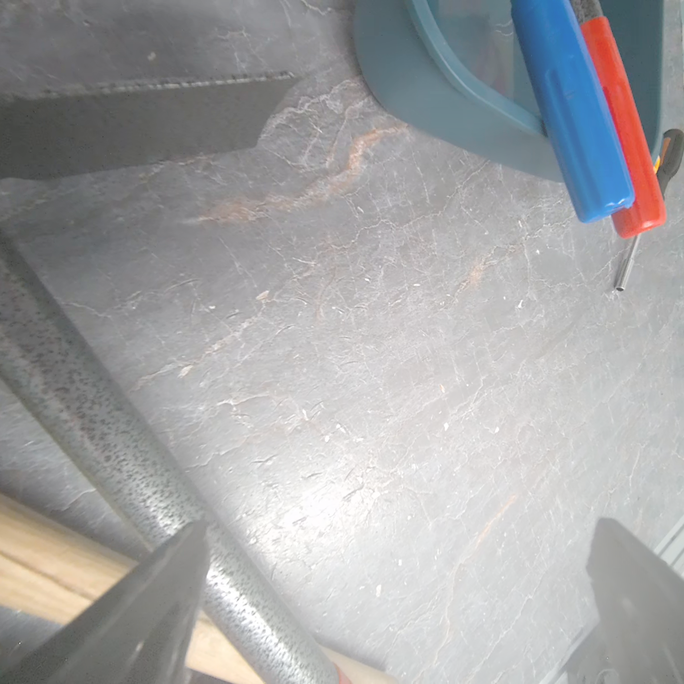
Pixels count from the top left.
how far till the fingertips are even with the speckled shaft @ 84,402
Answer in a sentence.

To be level with the speckled shaft @ 84,402, the gripper must still advance 0.034 metres.

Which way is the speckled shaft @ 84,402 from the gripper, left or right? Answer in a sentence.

The speckled shaft @ 84,402 is positioned to the gripper's left.

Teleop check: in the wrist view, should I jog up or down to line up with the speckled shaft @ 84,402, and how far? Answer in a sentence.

The TCP, moving up or down in the tool frame to center on the speckled shaft @ 84,402, needs to go 0.016 metres up.

